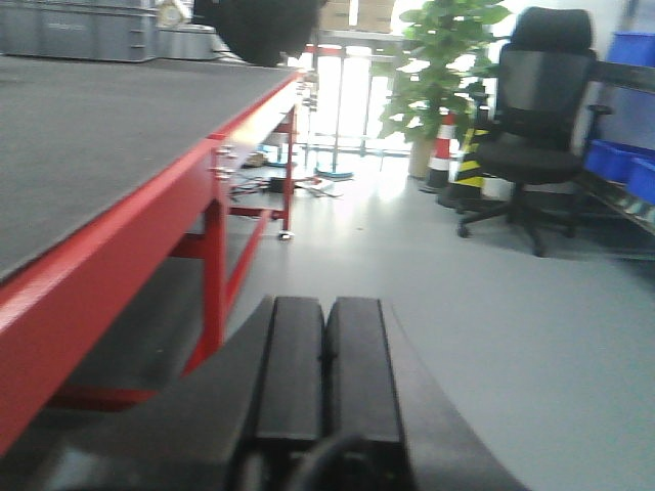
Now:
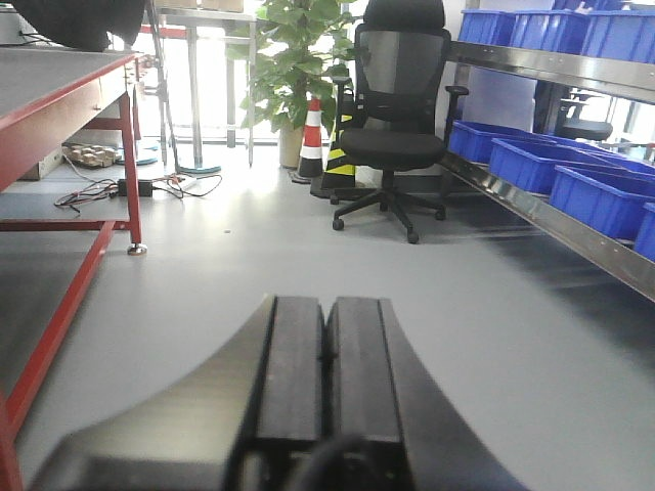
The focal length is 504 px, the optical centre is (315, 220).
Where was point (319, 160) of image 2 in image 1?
[447, 171]
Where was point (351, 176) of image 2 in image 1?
[478, 188]
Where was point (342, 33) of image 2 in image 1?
[484, 52]
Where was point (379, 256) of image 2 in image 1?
[502, 264]
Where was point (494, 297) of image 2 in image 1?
[621, 313]
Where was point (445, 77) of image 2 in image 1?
[588, 96]
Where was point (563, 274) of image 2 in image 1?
out of view
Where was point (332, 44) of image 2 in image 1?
[472, 63]
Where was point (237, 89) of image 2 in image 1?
[375, 103]
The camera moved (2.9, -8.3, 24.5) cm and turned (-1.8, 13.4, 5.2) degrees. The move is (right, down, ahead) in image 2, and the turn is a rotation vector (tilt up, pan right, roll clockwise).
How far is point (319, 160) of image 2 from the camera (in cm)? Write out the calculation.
Match in image 1: (447, 171)
Lens distortion: small
Without the rotation = (447, 171) rotated by (1.8, -13.4, -5.2) degrees = (321, 151)
Shift in y = 151 - 160 = -9 px, too small to triangulate
Depth by eye ≈ 311.3 cm
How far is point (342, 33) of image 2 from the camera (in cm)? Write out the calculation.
Match in image 1: (484, 52)
Lens distortion: small
Without the rotation = (484, 52) rotated by (1.8, -13.4, -5.2) degrees = (346, 33)
Shift in x = 346 - 342 = 4 px, too small to triangulate
Depth by eye ≈ 314.6 cm
